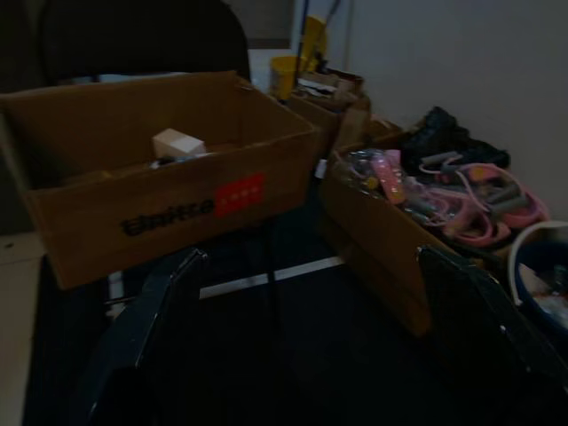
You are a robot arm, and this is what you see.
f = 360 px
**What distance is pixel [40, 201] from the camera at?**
approximately 41.2 centimetres

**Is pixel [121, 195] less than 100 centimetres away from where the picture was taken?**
yes

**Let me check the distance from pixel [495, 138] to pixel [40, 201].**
approximately 110.9 centimetres

